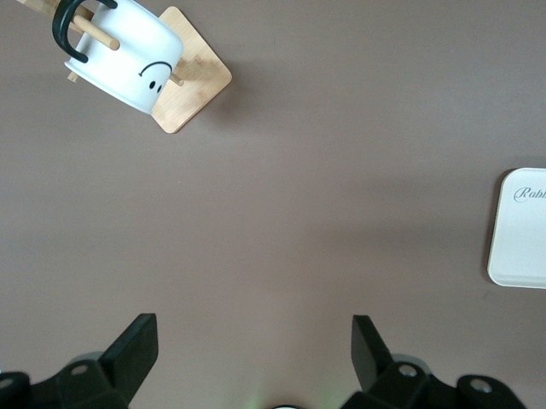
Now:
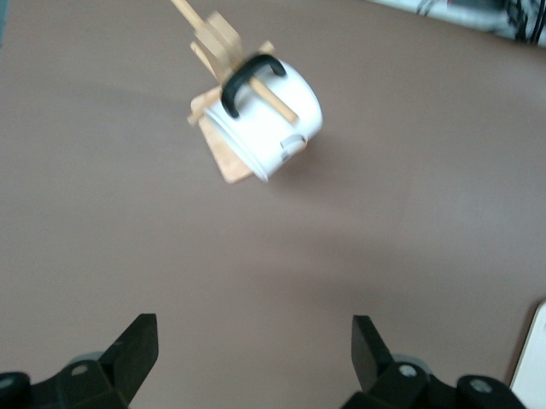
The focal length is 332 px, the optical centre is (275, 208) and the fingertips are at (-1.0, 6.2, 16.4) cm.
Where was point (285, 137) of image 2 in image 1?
[142, 68]
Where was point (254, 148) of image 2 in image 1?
[120, 89]
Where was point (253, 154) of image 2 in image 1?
[123, 96]
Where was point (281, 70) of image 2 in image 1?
[111, 2]
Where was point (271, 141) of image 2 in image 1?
[130, 76]
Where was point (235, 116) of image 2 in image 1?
[85, 61]
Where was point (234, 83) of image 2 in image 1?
[59, 28]
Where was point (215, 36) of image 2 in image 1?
out of view
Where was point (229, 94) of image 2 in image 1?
[61, 39]
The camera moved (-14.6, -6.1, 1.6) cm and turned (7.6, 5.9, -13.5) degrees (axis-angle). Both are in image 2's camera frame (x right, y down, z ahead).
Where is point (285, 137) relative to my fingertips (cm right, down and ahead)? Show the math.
Match in image 1: (142, 68)
Lens distortion: small
Corrected for the turn = (142, 68) rotated by (-7.6, -5.9, 13.5) degrees = (141, 82)
Disparity in x = 141 − 285 = -144 px
Pixels from centre = 141 − 275 = -134 px
Depth = (focal length × move right − pixels from centre × move ahead) ÷ disparity = (332 × (-14.6) − (-134) × 1.6) ÷ (-144) = (-4847.2 − (-214.4)) ÷ (-144) = -4632.8 ÷ (-144) = 32.2 cm
Right of the camera = (x − centre x) × depth ÷ focal length = (285 − 275) × 32.2 ÷ 332 = 1.0 cm
Down from the camera = (y − centre y) × depth ÷ focal length = (137 − 208) × 32.2 ÷ 332 = -6.9 cm
From the fingertips = (right, down, depth) − fingertips = (1.0, -6.9, 32.2) − (-1.0, 6.2, 16.4) = (2.0, -13.1, 15.8) cm
Between the fingers? no
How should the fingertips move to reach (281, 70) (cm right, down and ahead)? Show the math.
Match in image 1: (111, 2)
Lens distortion: small
Corrected for the turn = (111, 2) rotated by (-7.6, -5.9, 13.5) degrees = (129, 16)
Disparity in x = 129 − 281 = -152 px
Pixels from centre = 129 − 275 = -146 px
Depth = (focal length × move right − pixels from centre × move ahead) ÷ disparity = (332 × (-14.6) − (-146) × 1.6) ÷ (-152) = (-4847.2 − (-233.6)) ÷ (-152) = -4613.6 ÷ (-152) = 30.4 cm
Right of the camera = (x − centre x) × depth ÷ focal length = (281 − 275) × 30.4 ÷ 332 = 0.5 cm
Down from the camera = (y − centre y) × depth ÷ focal length = (70 − 208) × 30.4 ÷ 332 = -12.6 cm
From the fingertips = (right, down, depth) − fingertips = (0.5, -12.6, 30.4) − (-1.0, 6.2, 16.4) = (1.5, -18.8, 14.0) cm
Between the fingers? no
